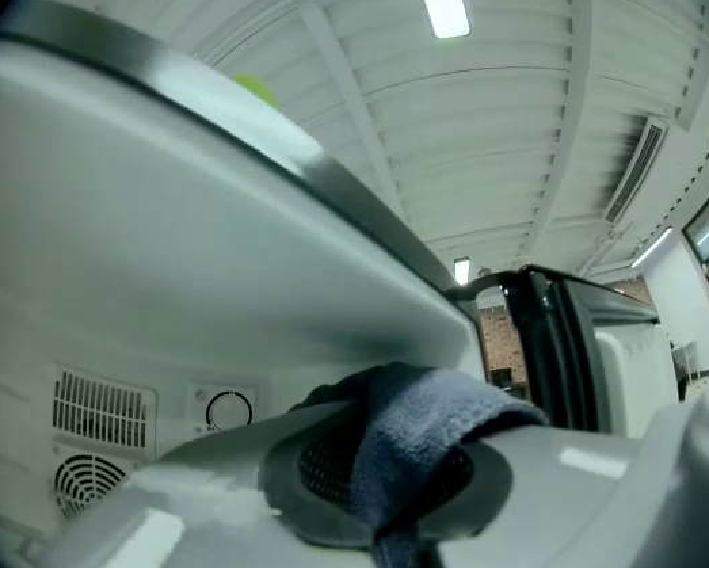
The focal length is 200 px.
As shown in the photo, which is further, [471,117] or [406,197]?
[406,197]

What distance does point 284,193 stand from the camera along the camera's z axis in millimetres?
33

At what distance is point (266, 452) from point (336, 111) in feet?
6.063

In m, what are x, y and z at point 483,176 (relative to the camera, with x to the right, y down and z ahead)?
(1.222, -1.060, 1.643)

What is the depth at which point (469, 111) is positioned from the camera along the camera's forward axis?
1163 millimetres

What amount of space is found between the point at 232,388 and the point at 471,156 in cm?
214.4

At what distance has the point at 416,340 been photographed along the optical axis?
9.8cm

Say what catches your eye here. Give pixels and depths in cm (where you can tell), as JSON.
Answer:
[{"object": "blue-grey terry cloth", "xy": [429, 415]}, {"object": "interior ceiling", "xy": [202, 252]}, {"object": "thermostat dial", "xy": [228, 412], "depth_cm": 16.4}]

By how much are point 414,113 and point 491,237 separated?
1.895 m

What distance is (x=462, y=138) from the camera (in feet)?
4.498

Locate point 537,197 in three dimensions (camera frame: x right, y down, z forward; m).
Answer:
(2.016, -1.009, 1.695)

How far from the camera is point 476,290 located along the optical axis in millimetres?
109

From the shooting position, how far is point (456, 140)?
139.2cm

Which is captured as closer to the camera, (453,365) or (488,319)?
(453,365)

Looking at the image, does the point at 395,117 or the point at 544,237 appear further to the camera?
the point at 544,237

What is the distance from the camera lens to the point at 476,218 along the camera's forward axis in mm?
2124

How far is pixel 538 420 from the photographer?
2.05 inches

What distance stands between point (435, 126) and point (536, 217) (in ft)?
5.724
